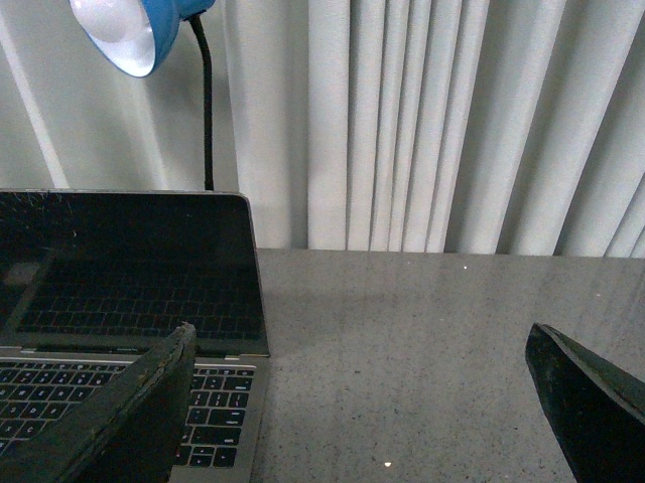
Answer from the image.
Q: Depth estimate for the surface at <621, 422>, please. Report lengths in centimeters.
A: 7.2 cm.
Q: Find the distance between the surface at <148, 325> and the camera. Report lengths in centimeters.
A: Depth: 40.4 cm.
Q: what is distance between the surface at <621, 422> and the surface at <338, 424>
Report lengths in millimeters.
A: Somewhere around 323 mm.
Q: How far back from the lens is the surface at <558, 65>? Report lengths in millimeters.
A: 504 mm.
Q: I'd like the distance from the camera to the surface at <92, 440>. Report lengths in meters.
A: Estimated at 0.062 m.
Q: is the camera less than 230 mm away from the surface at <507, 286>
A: Nope
